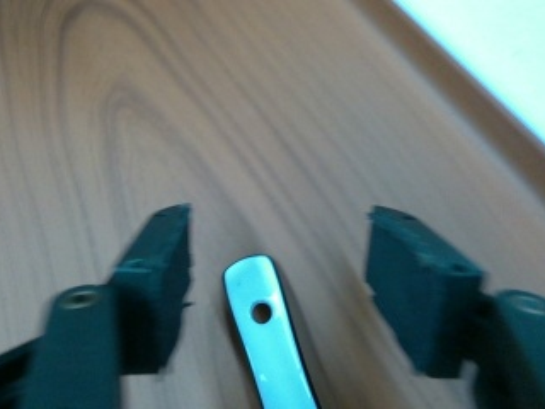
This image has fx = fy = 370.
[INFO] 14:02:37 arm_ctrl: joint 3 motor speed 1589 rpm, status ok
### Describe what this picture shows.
Two dark gripper fingers are open on either side of a shiny metal handle with a hole in it, on a wood-grain surface with a bright pale area in the upper right corner.

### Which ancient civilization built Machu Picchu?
The Inca

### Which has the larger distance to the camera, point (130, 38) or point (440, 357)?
Point (130, 38).

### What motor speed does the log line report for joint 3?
1589 rpm

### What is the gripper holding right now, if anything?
Nothing

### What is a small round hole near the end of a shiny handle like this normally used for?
Hanging it up

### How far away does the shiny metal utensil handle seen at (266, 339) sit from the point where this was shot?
10.3 centimetres.

